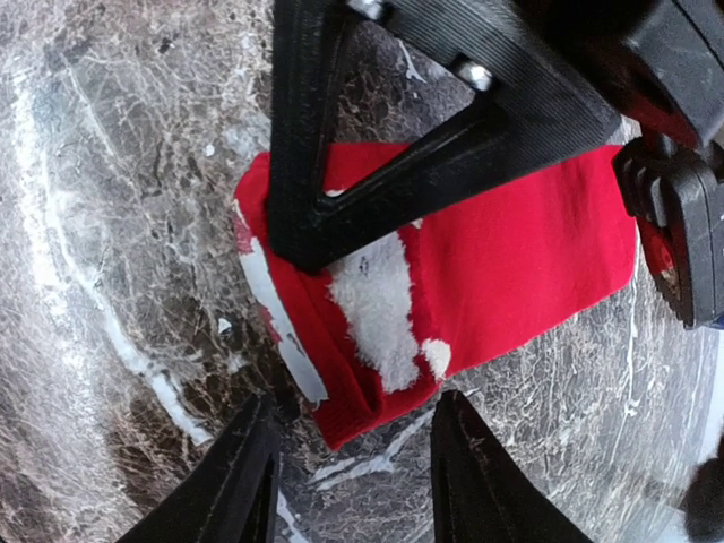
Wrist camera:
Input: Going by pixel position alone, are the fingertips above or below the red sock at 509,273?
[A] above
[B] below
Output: [B]
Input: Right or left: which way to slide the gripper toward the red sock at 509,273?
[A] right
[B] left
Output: [A]
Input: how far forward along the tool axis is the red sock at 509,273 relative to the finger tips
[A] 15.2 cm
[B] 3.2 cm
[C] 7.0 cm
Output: [C]
